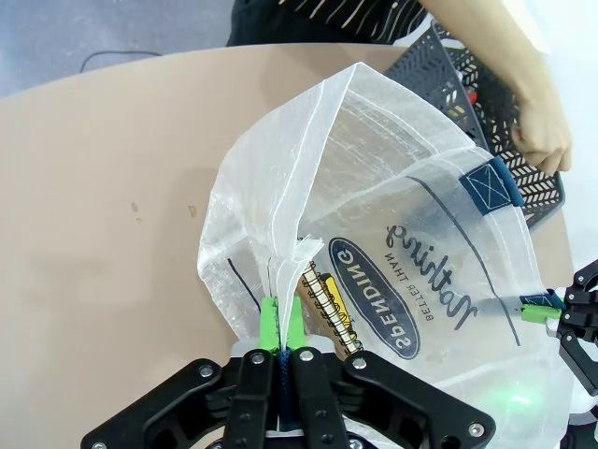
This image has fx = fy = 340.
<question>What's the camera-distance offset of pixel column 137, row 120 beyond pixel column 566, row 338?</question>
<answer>13cm.</answer>
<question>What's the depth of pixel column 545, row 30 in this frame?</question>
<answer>94cm.</answer>
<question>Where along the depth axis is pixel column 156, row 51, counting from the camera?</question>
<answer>122cm.</answer>
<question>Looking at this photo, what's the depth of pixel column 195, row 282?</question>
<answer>33cm.</answer>
